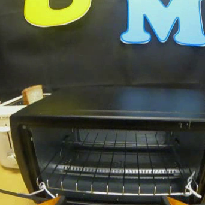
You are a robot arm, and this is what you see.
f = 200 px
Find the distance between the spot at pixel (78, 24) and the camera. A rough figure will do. Roughly 72 centimetres.
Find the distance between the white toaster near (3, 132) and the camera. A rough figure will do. Roughly 37 centimetres.
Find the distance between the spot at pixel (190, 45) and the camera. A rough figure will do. Roughly 69 centimetres.
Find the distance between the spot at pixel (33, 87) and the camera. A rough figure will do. Roughly 54 centimetres.
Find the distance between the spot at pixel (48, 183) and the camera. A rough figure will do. Roughly 28 centimetres.
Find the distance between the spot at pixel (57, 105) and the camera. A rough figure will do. Roughly 29 centimetres.
